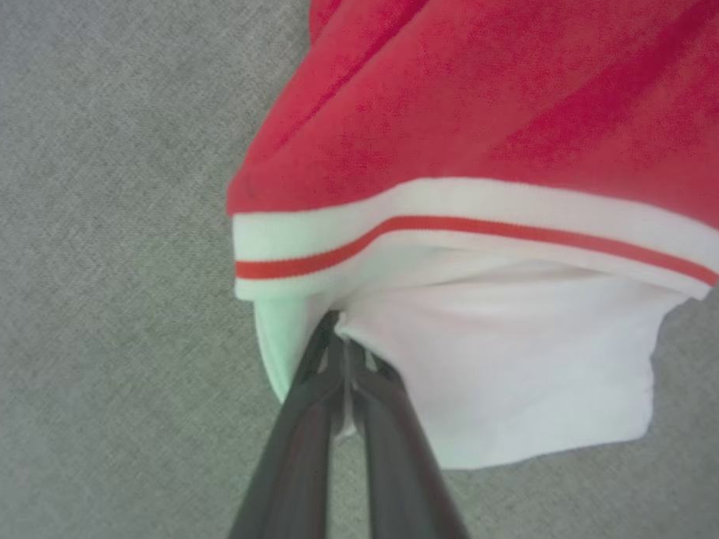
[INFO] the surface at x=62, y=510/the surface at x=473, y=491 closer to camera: The surface at x=473, y=491.
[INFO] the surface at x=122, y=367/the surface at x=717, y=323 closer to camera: The surface at x=717, y=323.
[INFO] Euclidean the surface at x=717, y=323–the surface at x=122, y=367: 22.6 centimetres.
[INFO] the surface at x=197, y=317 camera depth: 15.3 centimetres.
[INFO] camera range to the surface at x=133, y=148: 15.6 centimetres.
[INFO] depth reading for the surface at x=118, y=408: 16.3 centimetres.
